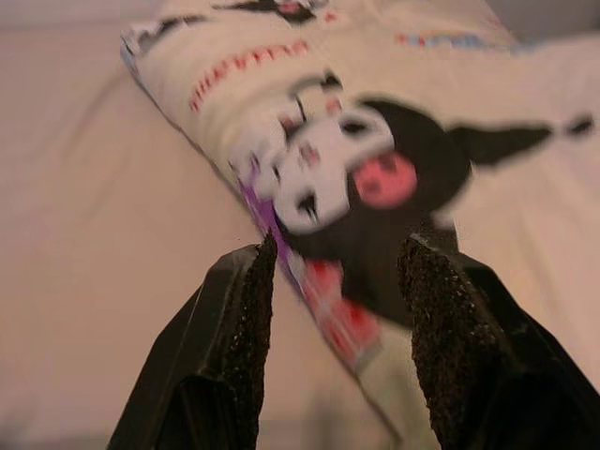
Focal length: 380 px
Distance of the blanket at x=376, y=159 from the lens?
~27.9 centimeters
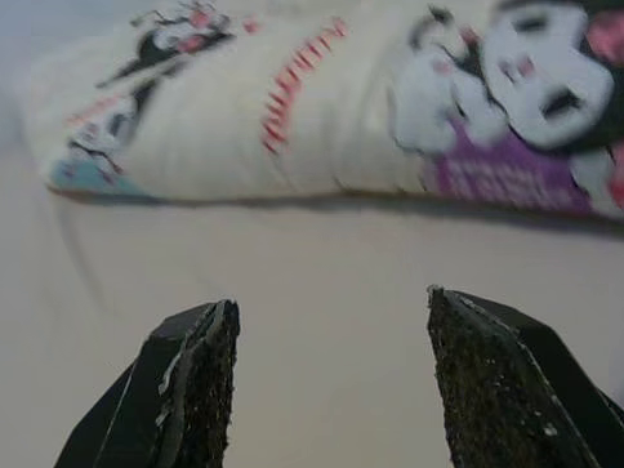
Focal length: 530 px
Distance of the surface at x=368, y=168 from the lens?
~40.8 centimeters
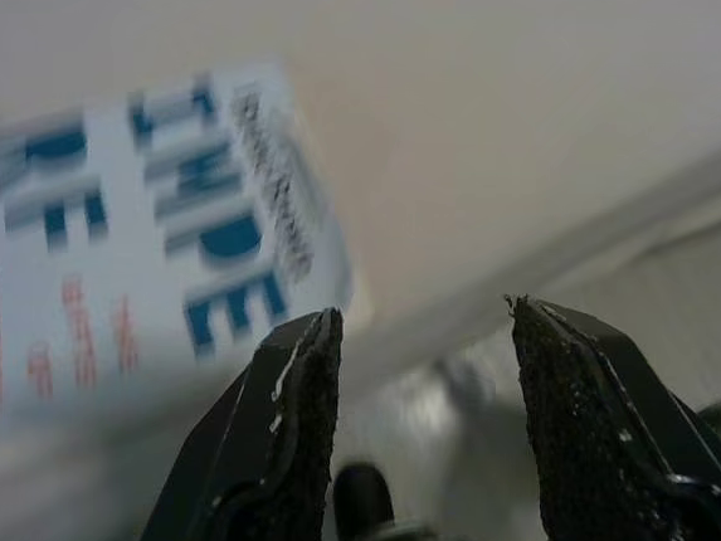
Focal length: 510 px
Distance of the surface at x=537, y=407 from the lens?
~9.5 centimeters
